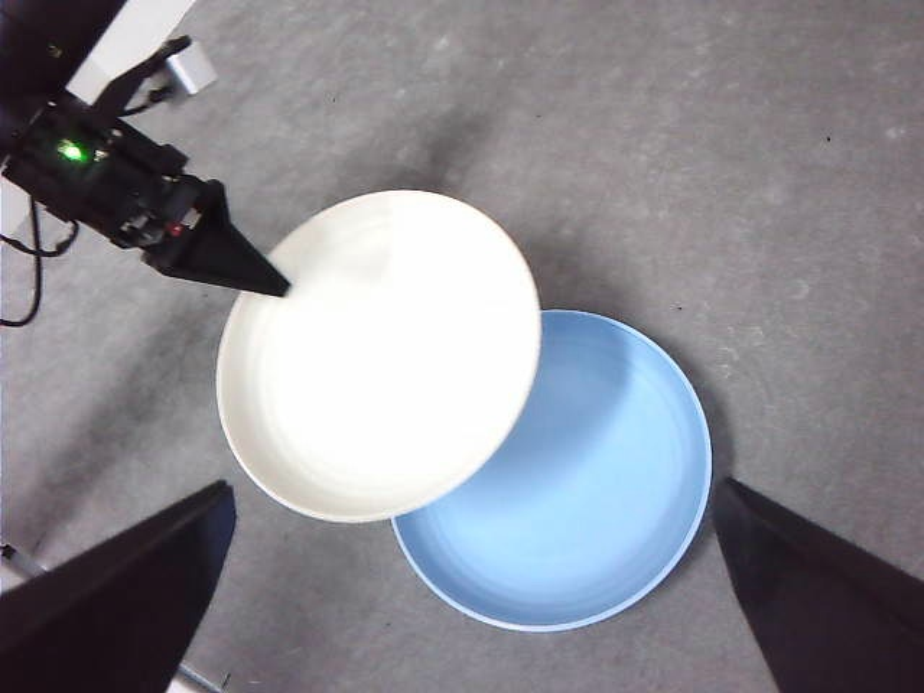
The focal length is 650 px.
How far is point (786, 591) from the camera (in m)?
0.098
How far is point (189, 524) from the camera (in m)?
0.106
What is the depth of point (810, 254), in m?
0.428
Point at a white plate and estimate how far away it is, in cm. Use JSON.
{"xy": [380, 355], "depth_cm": 40.5}
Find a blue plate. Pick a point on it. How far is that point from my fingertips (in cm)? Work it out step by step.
Where the fingertips would meet: at (478, 500), depth ≈ 12.3 cm
Blue plate: at (576, 491), depth ≈ 40.1 cm
Forward = object depth - fingertip depth = 40.1 - 12.3 = 27.8 cm
Right of the fingertips ≈ 6.3 cm
Down from the fingertips ≈ 6.1 cm
Total distance = √(forward² + right² + down²) = √(27.8² + 6.3² + 6.1²) = 29.2 cm
